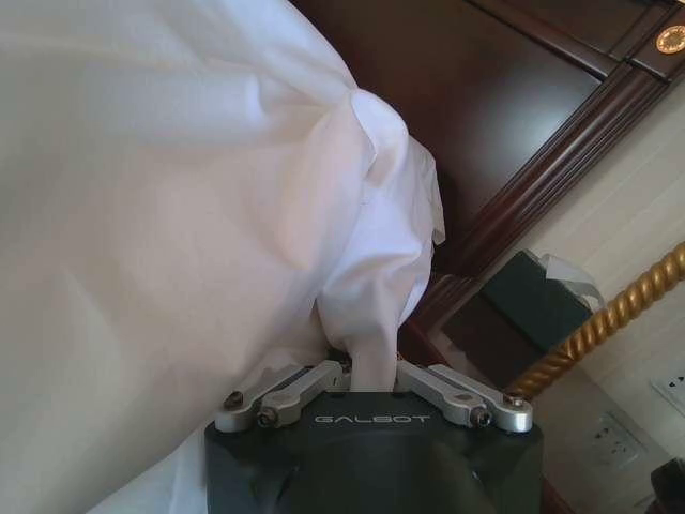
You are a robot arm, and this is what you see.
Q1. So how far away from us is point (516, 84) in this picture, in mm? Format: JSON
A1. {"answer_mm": 465}

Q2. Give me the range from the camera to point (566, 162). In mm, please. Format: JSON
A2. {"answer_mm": 457}

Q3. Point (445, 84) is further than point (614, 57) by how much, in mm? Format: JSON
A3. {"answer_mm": 71}

